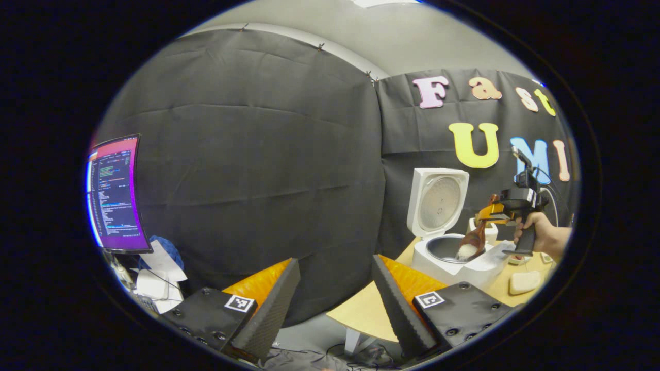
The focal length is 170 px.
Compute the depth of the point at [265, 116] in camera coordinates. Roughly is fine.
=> 64cm
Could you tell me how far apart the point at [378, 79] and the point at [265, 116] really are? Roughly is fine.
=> 138cm
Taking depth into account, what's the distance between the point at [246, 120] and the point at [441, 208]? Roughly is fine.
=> 88cm
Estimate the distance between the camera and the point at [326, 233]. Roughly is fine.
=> 88cm
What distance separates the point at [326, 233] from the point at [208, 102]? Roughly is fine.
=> 94cm
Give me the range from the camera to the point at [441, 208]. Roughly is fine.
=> 52cm
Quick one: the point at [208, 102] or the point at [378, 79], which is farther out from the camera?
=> the point at [378, 79]
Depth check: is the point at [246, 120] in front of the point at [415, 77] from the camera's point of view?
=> yes
